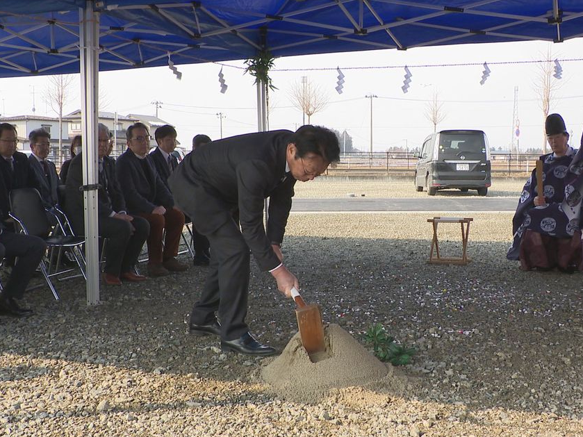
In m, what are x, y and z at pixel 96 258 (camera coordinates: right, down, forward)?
(-1.49, 0.30, 4.82)

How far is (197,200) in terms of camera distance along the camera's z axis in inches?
139

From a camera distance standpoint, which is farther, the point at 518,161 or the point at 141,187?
the point at 518,161

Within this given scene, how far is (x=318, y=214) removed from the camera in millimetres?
12096

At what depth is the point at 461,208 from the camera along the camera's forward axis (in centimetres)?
1318

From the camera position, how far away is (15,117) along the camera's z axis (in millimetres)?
52779

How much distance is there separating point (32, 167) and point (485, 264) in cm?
466

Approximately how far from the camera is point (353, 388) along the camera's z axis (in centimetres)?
306

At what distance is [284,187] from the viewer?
11.6 feet

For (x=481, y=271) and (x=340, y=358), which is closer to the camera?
(x=340, y=358)

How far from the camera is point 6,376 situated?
334 cm

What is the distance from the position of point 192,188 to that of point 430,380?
166cm

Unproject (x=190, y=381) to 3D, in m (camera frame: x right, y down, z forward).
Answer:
(-0.53, 0.85, 3.29)

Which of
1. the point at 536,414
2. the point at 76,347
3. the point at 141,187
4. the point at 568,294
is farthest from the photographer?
the point at 141,187

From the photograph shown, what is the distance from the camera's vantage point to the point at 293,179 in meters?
3.45

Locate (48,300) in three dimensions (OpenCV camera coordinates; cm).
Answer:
(-194, 65, 500)

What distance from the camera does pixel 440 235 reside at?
355 inches

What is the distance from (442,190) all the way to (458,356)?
15422mm

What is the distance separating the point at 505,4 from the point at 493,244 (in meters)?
3.21

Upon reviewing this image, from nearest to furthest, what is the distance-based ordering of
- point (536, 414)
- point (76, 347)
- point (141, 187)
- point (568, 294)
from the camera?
point (536, 414) → point (76, 347) → point (568, 294) → point (141, 187)

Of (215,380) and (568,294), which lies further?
(568,294)

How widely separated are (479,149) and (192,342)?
14.4m

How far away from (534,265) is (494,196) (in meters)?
10.9
